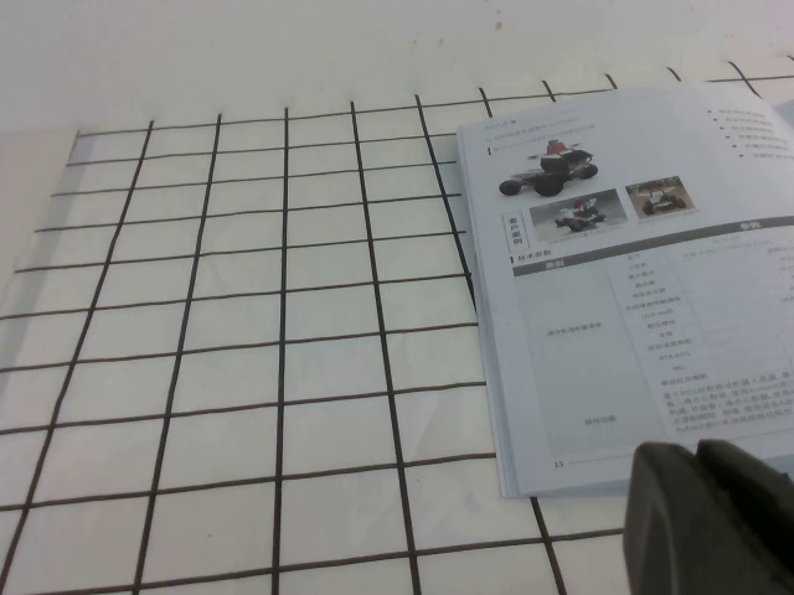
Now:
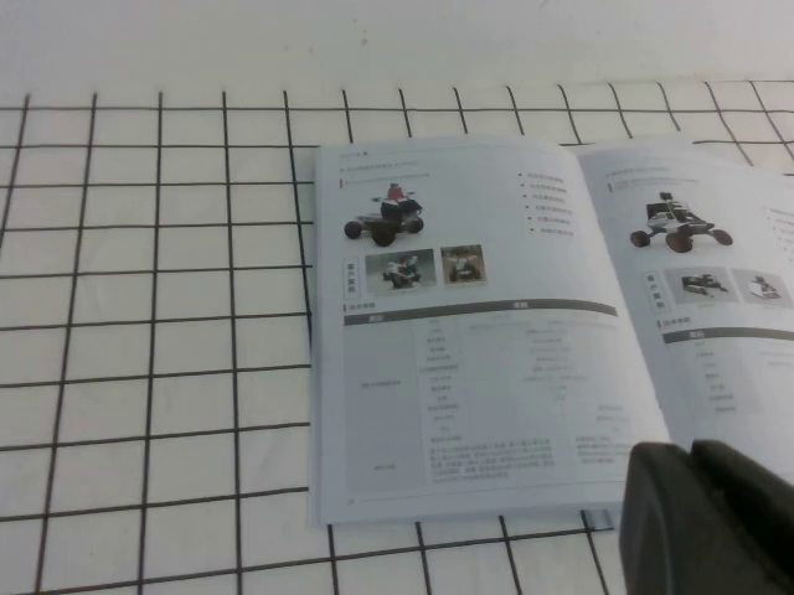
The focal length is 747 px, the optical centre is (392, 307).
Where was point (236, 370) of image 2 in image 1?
[384, 332]
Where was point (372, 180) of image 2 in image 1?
[526, 142]
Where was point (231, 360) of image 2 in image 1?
[377, 322]
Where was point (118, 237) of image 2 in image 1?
[244, 221]
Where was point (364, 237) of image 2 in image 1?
[524, 191]
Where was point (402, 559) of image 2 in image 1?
hidden
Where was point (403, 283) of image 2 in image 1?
[584, 226]
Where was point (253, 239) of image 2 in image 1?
[393, 213]
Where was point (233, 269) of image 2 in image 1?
[373, 240]
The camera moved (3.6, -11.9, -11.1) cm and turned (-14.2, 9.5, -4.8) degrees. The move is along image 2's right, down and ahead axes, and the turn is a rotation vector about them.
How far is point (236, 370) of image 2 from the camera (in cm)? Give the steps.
Match in image 1: (384, 332)
Lens distortion: small
Without the rotation = (384, 332) rotated by (14.2, -9.5, 4.8) degrees = (262, 137)
Parallax in y = 137 - 370 = -233 px
Pixels from centre = 137 - 307 = -170 px
Depth = (focal length * move down - pixels from centre * move ahead) / parallax = (747 * (-11.9) - (-170) * (-11.1)) / (-233) = (-8889.3 - 1887) / (-233) = -10776.3 / (-233) = 46.3 cm
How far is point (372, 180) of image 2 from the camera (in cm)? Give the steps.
Match in image 1: (526, 142)
Lens distortion: small
Without the rotation = (526, 142) rotated by (14.2, -9.5, 4.8) degrees = (429, -55)
Parallax in y = -55 - 180 = -235 px
Pixels from centre = -55 - 307 = -362 px
Depth = (focal length * move down - pixels from centre * move ahead) / parallax = (747 * (-11.9) - (-362) * (-11.1)) / (-235) = (-8889.3 - 4018.2) / (-235) = -12907.5 / (-235) = 54.9 cm
